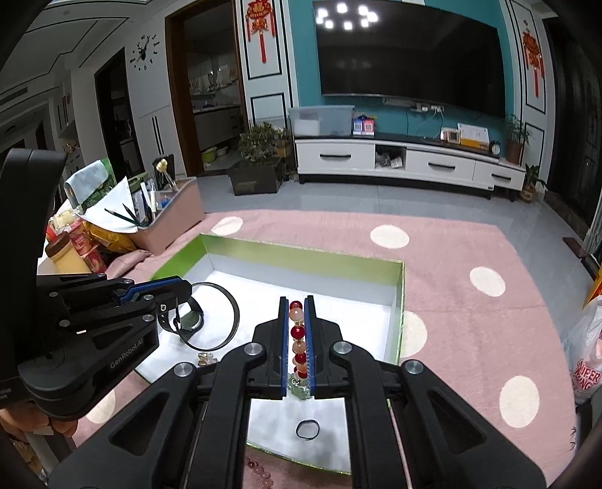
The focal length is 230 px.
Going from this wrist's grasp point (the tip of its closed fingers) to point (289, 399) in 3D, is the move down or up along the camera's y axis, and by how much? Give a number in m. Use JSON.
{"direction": "down", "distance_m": 0.113}

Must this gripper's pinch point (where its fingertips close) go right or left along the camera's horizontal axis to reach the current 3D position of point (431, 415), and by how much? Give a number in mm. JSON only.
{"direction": "right", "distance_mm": 34}

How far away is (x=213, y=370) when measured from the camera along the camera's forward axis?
68 millimetres

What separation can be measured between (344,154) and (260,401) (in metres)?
1.694

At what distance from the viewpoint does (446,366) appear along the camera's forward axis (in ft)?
0.610

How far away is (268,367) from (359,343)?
19.1 cm

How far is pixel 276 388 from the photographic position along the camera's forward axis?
6.1cm

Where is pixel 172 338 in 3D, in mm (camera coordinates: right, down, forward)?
(-161, 122, 250)

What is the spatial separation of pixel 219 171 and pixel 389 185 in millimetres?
1920

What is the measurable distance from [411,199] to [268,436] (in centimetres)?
166.8

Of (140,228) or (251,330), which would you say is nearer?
(251,330)

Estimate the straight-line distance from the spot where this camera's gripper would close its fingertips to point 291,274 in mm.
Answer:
164

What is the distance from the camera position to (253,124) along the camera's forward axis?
6.333 ft

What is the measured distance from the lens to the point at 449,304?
0.831ft

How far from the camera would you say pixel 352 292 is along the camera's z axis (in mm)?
274

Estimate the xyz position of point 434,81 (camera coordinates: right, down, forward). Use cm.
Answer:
(110.5, -131.2, 127.4)

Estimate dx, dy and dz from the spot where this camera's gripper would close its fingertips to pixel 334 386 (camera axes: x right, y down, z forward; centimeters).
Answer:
(1.0, 0.7, -6.9)

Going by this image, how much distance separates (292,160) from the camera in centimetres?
192.5

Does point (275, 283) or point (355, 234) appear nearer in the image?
point (275, 283)

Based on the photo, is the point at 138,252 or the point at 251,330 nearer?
the point at 251,330

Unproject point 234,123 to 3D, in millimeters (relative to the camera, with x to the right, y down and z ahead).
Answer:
(-1057, -2005, 3388)

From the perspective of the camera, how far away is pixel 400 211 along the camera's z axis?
1385 millimetres

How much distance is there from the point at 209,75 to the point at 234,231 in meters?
4.236

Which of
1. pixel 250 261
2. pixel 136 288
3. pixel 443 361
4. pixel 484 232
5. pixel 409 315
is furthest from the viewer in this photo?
pixel 484 232

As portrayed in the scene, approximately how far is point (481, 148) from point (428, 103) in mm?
613

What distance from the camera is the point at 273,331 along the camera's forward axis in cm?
8.9

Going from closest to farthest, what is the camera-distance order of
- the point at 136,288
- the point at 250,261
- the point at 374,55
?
the point at 136,288, the point at 250,261, the point at 374,55
